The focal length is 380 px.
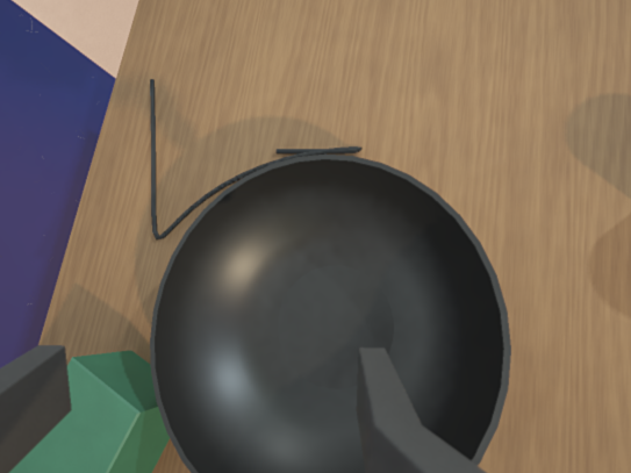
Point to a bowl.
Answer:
(303, 320)

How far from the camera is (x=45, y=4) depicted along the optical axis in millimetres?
1887

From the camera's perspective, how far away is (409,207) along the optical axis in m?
0.212

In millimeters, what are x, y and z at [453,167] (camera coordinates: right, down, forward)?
(92, -46, 246)

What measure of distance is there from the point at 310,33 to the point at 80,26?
2.020m

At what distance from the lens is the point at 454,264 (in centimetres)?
20.3

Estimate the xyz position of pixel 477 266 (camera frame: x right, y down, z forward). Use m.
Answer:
(0.080, 0.015, 0.184)

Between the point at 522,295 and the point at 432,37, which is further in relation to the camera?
the point at 432,37

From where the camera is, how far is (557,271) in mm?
216

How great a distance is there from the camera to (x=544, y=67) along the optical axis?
0.790 feet

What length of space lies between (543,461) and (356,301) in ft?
0.430

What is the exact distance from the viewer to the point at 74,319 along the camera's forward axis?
1.017 feet

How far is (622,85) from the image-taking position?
225 millimetres

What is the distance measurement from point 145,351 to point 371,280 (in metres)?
0.176

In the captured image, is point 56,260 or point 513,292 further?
point 56,260

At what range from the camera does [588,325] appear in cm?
20.7

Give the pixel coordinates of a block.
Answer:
(95, 438)

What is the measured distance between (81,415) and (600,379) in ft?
0.967

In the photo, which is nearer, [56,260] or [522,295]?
[522,295]
